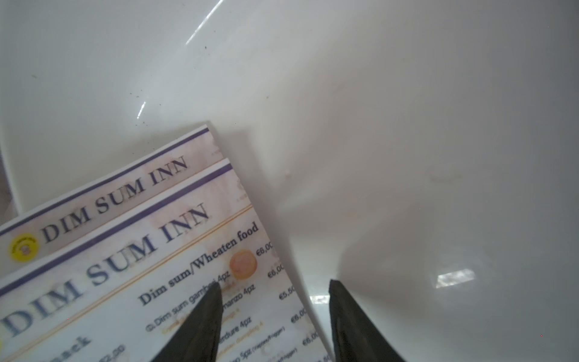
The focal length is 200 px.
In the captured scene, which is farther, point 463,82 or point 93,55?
point 93,55

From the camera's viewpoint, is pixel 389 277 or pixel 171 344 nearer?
pixel 171 344

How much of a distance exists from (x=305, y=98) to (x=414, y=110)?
0.047 meters

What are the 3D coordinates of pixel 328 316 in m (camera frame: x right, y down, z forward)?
(0.028, 0.071, 0.112)

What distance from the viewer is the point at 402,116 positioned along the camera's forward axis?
0.084m

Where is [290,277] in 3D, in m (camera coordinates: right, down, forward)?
(0.008, 0.055, 0.121)

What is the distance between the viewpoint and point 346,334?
76 millimetres

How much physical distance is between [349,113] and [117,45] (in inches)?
5.25

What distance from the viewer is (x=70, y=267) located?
99mm

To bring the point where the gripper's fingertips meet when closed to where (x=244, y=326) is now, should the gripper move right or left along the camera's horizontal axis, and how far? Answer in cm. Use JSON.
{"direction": "left", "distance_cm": 1.8}

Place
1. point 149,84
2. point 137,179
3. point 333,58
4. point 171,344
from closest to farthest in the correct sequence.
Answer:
1. point 171,344
2. point 333,58
3. point 137,179
4. point 149,84

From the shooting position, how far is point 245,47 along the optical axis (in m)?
0.110

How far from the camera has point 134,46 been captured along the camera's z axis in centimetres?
11.9

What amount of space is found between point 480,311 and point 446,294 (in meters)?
0.011

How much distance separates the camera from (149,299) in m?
0.101

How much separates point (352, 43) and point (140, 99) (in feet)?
0.452

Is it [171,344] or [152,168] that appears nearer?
[171,344]

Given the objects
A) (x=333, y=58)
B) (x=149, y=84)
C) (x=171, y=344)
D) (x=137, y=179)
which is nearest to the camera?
(x=171, y=344)

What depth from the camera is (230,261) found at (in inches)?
4.29

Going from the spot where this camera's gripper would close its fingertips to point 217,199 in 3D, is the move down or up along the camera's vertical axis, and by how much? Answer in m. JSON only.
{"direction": "up", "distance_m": 0.040}

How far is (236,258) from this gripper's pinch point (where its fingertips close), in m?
0.029

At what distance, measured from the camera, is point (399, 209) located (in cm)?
8.9

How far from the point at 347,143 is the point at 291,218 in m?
0.049

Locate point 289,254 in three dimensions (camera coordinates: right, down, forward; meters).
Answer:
(0.007, 0.042, 0.119)

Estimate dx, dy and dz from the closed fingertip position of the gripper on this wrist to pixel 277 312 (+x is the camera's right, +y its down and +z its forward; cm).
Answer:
(-0.1, 1.7, 1.4)

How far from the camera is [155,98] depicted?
141 mm

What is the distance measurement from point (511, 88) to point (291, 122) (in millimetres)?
81
